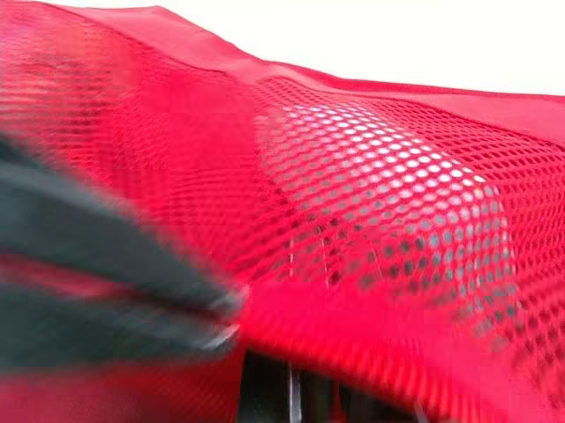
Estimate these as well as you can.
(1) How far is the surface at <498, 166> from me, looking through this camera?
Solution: 11.7 cm
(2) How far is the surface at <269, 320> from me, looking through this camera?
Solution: 6.0 cm
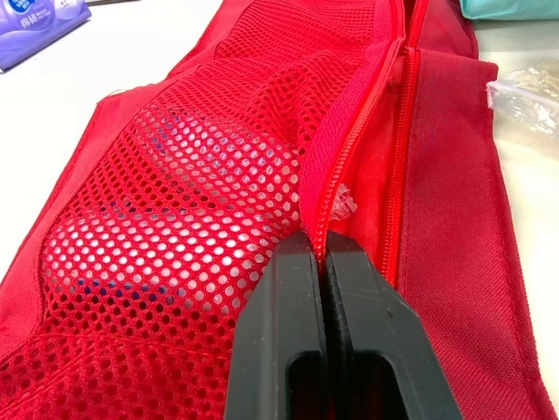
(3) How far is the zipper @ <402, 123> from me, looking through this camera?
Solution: 13.8 cm
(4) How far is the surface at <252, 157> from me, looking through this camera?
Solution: 12.0 cm
